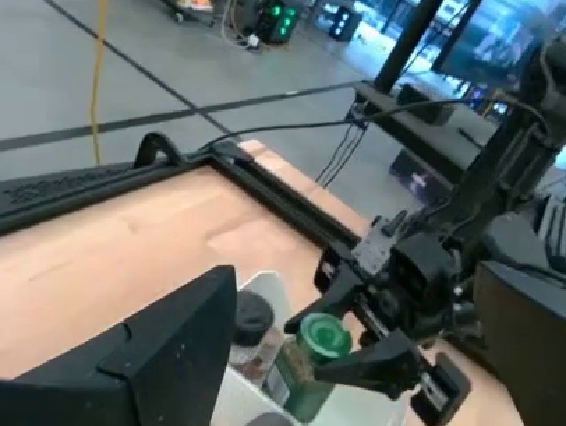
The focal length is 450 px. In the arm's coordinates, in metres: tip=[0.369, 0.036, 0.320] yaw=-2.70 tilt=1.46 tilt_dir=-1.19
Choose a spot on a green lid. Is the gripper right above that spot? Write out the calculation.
Green lid: at (324, 335)
Where the gripper would land: below the picture
Offset right in the picture ≈ 0.089 m
Offset up in the picture ≈ 0.179 m
Picture right, in the arm's axes = (cos(yaw), sin(yaw)) = (cos(-2.70), sin(-2.70)) = (-0.904, -0.427)
Picture up, in the arm's axes = (-sin(yaw), cos(yaw)) = (0.427, -0.904)
Move = offset right * picture right + offset up * picture up = 0.089 * (-0.904, -0.427) + 0.179 * (0.427, -0.904) = (-0.004, -0.200) m
Goal = tip + move = (0.369, 0.036) + (-0.004, -0.200) = (0.365, -0.164) m
Length of the move = sqrt((-0.004)^2 + (-0.200)^2) = 0.200 m
Lined up (within 0.02 m)? 0.200 >= 0.02, so no
